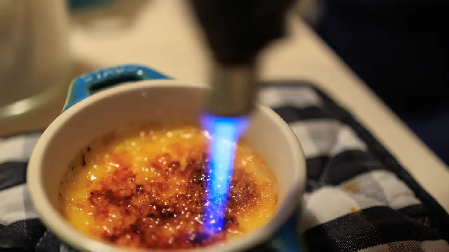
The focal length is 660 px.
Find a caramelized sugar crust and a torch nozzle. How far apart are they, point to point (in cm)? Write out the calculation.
Caramelized sugar crust: pixel (161, 191), depth: about 28.9 cm
Torch nozzle: pixel (232, 90), depth: about 20.8 cm
Difference across the image: about 4.4 cm
Depth difference = 28.9 - 20.8 = 8.1 cm
Straight-line distance = sqrt(difference across the image^2 + depth difference^2) = sqrt(4.4^2 + 8.1^2) = 9.2 cm
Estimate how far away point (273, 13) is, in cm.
19.5
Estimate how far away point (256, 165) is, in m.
0.301
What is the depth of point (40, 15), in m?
0.343
